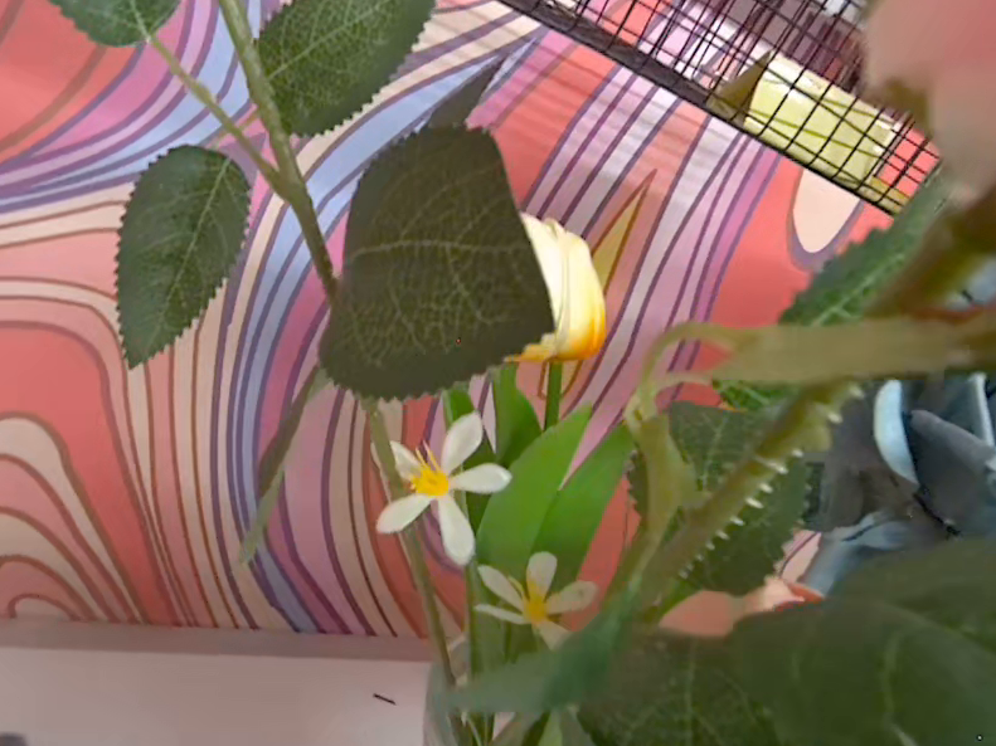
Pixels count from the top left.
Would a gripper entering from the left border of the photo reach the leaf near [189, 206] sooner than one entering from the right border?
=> yes
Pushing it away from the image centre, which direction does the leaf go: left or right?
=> left
